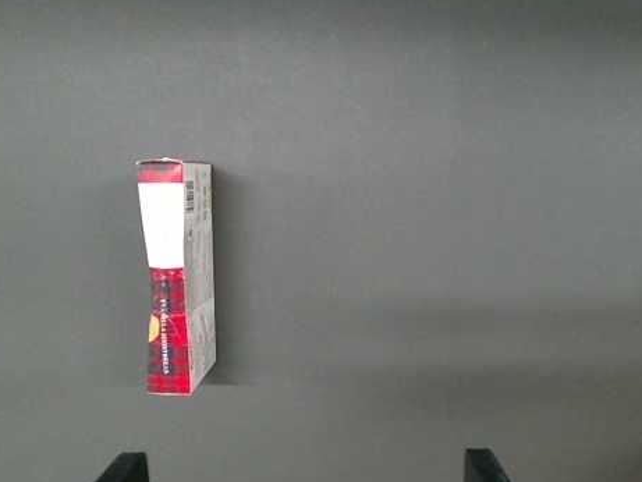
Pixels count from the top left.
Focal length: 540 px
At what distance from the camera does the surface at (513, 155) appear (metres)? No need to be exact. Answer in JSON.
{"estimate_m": 0.52}
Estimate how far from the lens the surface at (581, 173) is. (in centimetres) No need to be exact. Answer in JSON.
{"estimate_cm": 52}
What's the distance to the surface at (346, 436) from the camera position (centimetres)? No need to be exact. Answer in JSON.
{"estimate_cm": 57}
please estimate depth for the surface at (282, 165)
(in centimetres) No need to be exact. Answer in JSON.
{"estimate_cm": 53}
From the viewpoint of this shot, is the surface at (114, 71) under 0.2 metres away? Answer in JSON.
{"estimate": false}
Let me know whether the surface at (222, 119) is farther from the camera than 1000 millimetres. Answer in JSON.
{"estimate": false}
